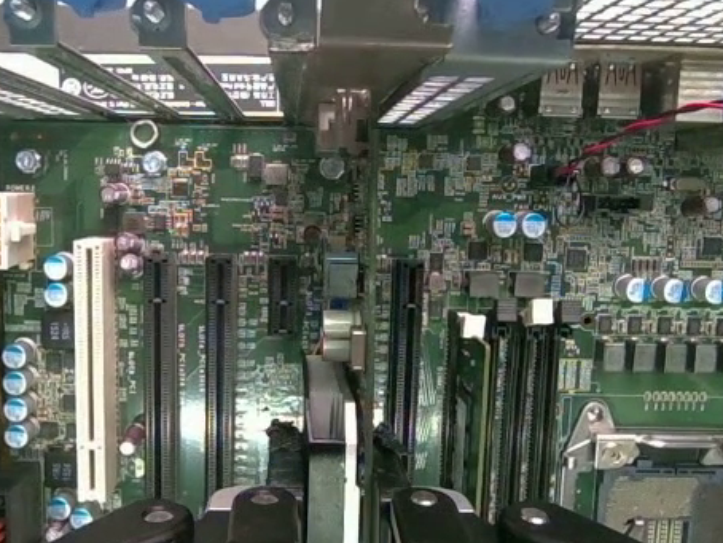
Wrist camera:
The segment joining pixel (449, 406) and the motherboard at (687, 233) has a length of 9.9 cm.
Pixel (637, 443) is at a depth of 22.4 cm.
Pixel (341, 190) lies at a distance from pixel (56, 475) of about 13.7 cm.
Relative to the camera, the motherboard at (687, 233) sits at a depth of 22.0 cm.
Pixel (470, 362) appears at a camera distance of 20.3 cm.
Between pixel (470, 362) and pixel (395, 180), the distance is 6.3 cm.
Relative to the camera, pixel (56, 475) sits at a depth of 20.6 cm.
